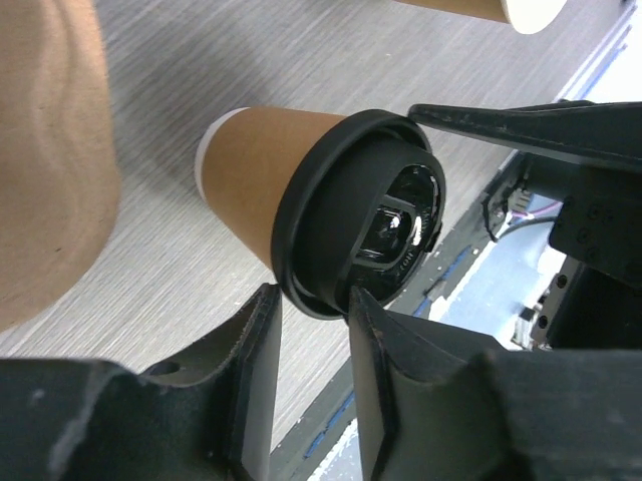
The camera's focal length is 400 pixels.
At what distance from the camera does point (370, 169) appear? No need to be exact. I'd say 13cm.
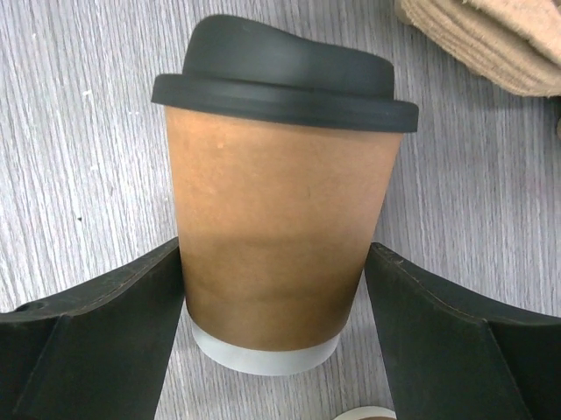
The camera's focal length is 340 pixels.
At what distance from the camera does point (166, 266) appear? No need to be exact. I'd say 12cm.
